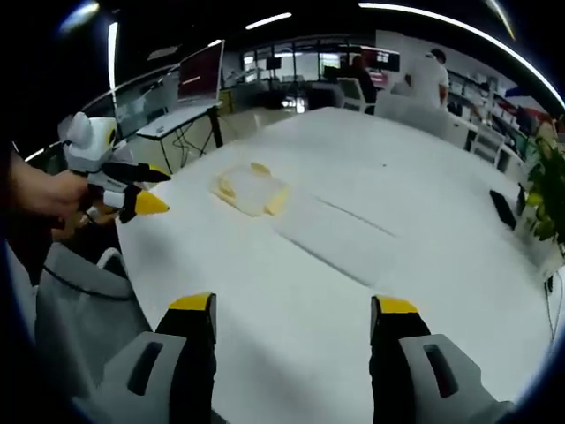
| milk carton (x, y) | No milk carton in this image. |
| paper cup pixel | Paper cup not found. |
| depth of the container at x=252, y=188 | 379 mm. |
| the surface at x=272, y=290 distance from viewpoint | 224 mm. |
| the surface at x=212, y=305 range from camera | 91 mm. |
